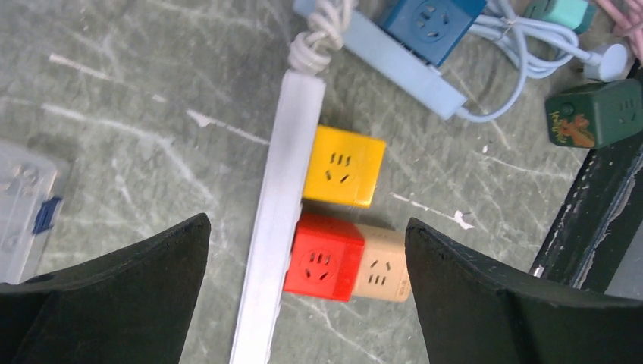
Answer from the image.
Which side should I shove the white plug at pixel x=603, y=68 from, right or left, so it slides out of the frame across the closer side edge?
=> left
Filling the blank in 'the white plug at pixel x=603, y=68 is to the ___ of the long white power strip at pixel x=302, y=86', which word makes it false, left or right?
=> left
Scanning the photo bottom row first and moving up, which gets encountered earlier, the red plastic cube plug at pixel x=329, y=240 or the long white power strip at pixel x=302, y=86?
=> the red plastic cube plug
